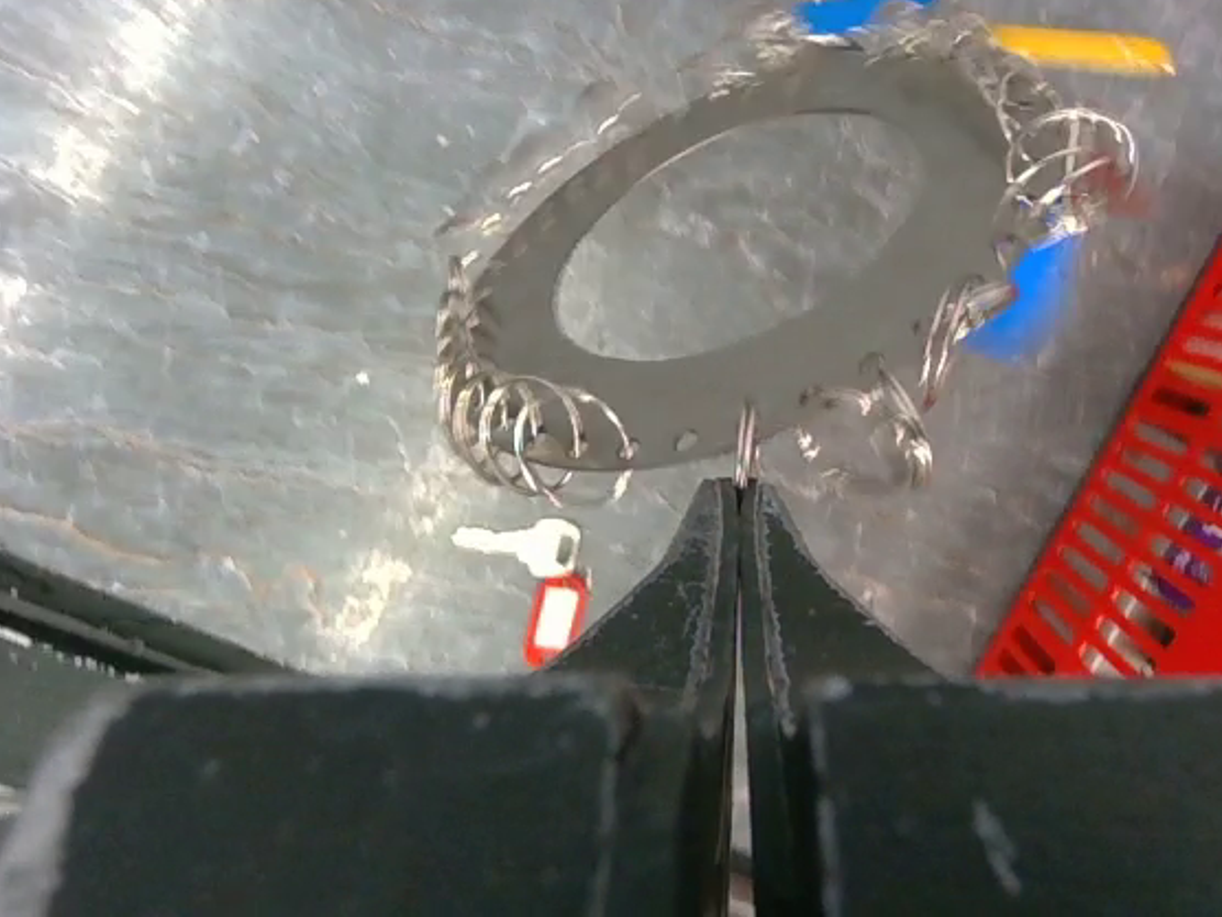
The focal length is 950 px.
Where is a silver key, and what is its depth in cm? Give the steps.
Position in the image: (546, 544)
Edges: (464, 548), (576, 548)
Size in pixels = 576 − 464 = 112 px
Physical size ≈ 4.7 cm
Depth = focal length × physical size ÷ size in pixels = 950 × 4.7 ÷ 112 = 39.9 cm
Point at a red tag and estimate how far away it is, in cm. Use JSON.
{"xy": [559, 608], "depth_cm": 42.0}
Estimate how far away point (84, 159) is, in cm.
32.3
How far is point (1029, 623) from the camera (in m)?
0.468
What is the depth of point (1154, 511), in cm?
42.5
